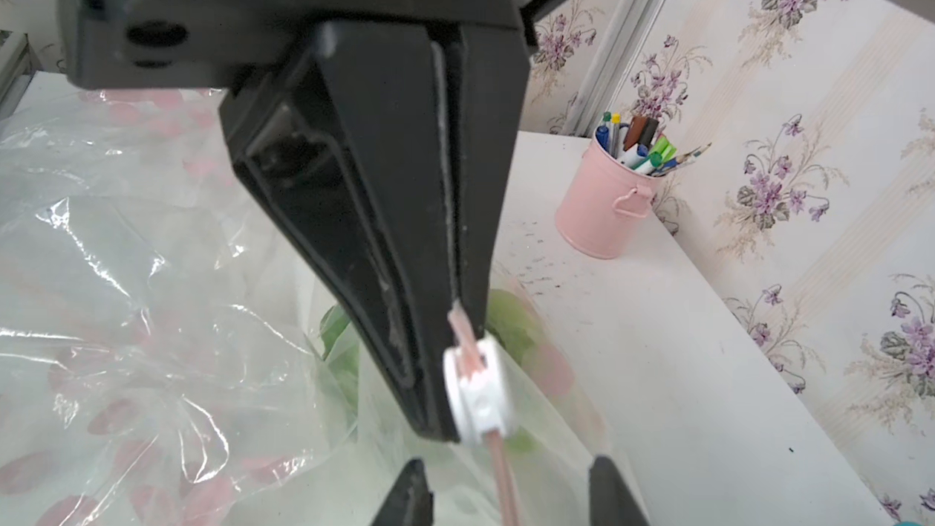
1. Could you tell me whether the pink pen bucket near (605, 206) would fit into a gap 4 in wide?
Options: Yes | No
Yes
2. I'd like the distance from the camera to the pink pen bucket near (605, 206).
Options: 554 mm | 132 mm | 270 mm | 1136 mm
554 mm
